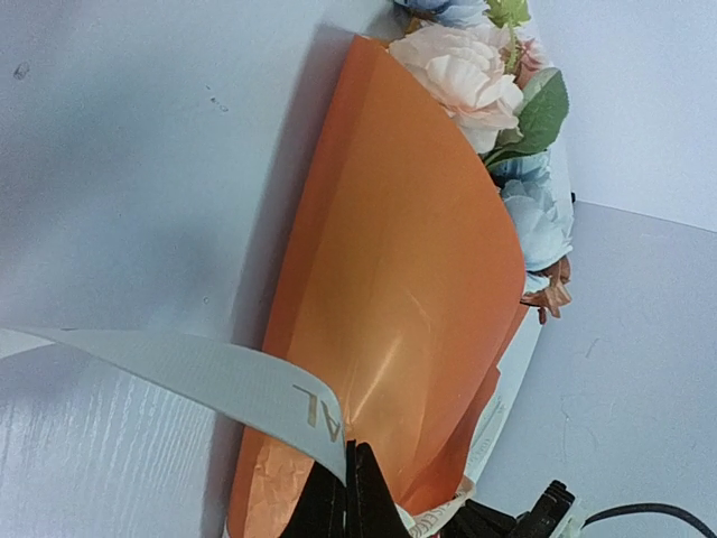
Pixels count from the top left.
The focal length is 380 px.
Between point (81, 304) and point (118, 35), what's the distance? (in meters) Close to 0.08 m.
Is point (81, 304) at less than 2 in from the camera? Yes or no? No.
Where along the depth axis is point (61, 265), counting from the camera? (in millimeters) Looks like 86 mm.
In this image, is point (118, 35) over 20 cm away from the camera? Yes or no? No.
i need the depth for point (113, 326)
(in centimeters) Roughly 10 cm from the viewpoint.
